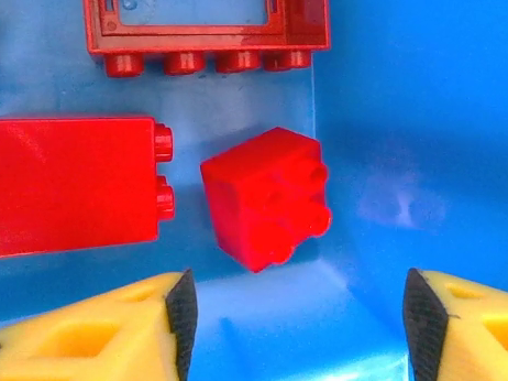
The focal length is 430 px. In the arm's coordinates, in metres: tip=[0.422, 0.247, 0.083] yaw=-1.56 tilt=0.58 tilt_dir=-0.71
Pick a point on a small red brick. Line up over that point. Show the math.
Small red brick: at (267, 213)
Where the gripper would land: (249, 247)
Error right in the picture ≈ 0.005 m
Error up in the picture ≈ 0.009 m
Picture right, in the arm's axes = (cos(yaw), sin(yaw)) = (cos(-1.56), sin(-1.56)) = (0.011, -1.000)
Picture up, in the arm's axes = (-sin(yaw), cos(yaw)) = (1.000, 0.011)
Move = error right × picture right + error up × picture up = 0.005 × (0.011, -1.000) + 0.009 × (1.000, 0.011) = (0.009, -0.005) m
Target = tip + move = (0.422, 0.247) + (0.009, -0.005) = (0.431, 0.242) m
Length of the move = √(0.009² + (-0.005)²) = 0.010 m
Lined up already (within 0.02 m)? 0.010 < 0.02, so yes
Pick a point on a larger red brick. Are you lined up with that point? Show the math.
Larger red brick: at (65, 185)
Where the gripper would land: (249, 247)
Error right in the picture ≈ -0.047 m
Error up in the picture ≈ 0.023 m
Picture right, in the arm's axes = (cos(yaw), sin(yaw)) = (cos(-1.56), sin(-1.56)) = (0.011, -1.000)
Picture up, in the arm's axes = (-sin(yaw), cos(yaw)) = (1.000, 0.011)
Move = error right × picture right + error up × picture up = -0.047 × (0.011, -1.000) + 0.023 × (1.000, 0.011) = (0.022, 0.047) m
Target = tip + move = (0.422, 0.247) + (0.022, 0.047) = (0.444, 0.294) m
Length of the move = √(0.022² + 0.047²) = 0.052 m
Lined up (within 0.02 m)? 0.052 ≥ 0.02, so no
